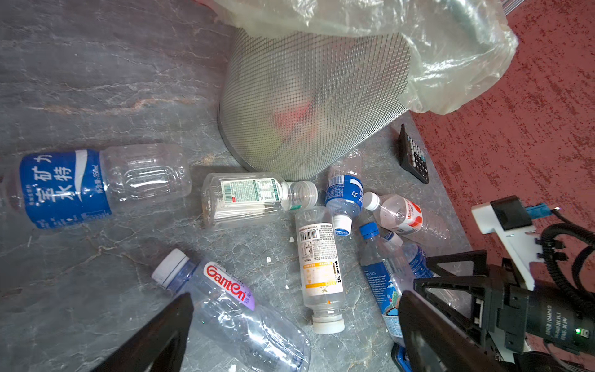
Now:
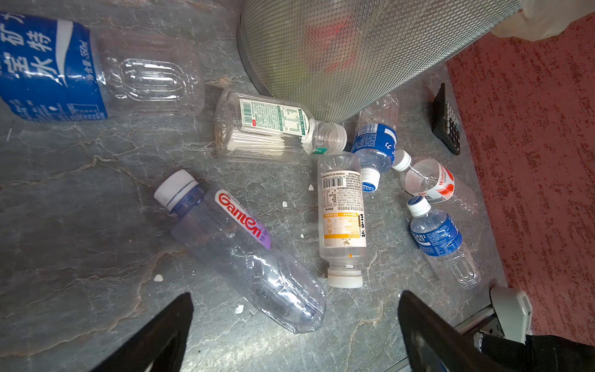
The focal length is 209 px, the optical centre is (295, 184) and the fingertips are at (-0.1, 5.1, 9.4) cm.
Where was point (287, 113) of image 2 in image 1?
[261, 185]
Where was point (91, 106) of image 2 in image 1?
[99, 211]
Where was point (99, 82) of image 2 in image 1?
[106, 192]
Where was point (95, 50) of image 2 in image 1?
[104, 169]
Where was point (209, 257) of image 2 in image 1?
[200, 325]
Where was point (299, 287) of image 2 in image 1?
[284, 341]
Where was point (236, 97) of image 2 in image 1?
[218, 180]
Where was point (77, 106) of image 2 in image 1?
[88, 214]
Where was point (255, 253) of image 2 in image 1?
[241, 315]
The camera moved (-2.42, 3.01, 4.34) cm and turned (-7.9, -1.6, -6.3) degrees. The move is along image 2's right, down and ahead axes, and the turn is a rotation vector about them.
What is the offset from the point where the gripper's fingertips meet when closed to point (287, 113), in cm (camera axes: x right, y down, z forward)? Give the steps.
In image 1: (261, 185)
Lens distortion: small, but non-square pixels can throw off triangulation
Depth ≈ 22.2 cm
Right of the camera ≈ -0.9 cm
Down from the camera ≈ -7.0 cm
From the fingertips = (right, down, depth) - fingertips = (-0.9, -7.0, 22.2) - (-0.1, 5.1, 9.4) = (-0.8, -12.1, 12.8) cm
Between the fingers? no
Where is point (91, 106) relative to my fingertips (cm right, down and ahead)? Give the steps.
In image 1: (99, 211)
Lens distortion: small, but non-square pixels can throw off triangulation
Depth ≈ 15.3 cm
Right of the camera ≈ -14.9 cm
Down from the camera ≈ -5.3 cm
From the fingertips = (right, down, depth) - fingertips = (-14.9, -5.3, 15.3) - (-0.1, 5.1, 9.4) = (-14.8, -10.4, 5.9) cm
Between the fingers? no
